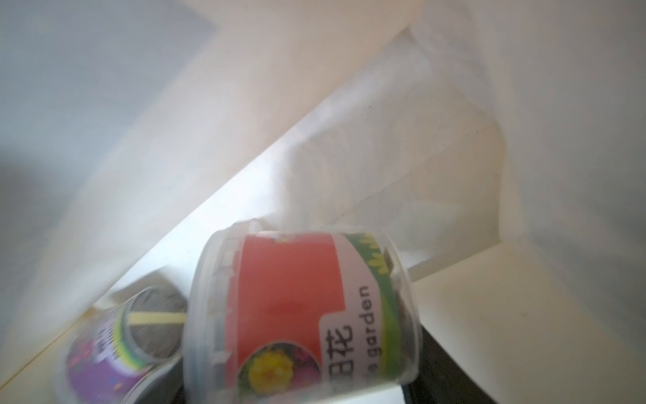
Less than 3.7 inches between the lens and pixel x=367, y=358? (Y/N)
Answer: Y.
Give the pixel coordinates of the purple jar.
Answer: x=115, y=357
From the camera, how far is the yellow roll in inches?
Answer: Not in the image.
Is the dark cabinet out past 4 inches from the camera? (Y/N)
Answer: Not visible.
